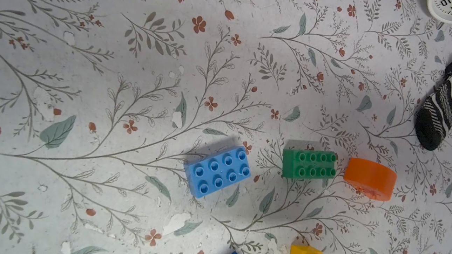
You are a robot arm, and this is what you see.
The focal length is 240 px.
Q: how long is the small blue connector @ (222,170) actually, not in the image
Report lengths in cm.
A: approximately 6.4 cm
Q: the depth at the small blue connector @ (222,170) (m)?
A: approximately 0.236 m
